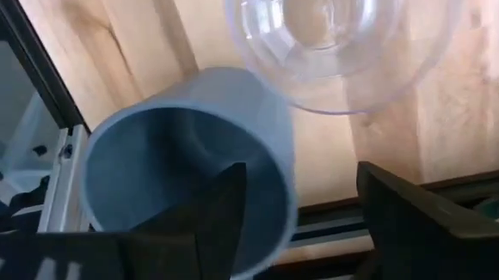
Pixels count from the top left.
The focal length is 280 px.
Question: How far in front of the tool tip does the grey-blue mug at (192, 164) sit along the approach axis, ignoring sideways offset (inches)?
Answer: Approximately 2.6 in.

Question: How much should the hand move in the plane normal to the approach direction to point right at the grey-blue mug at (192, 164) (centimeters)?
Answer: Shift 6.8 cm to the left and 3.3 cm down.

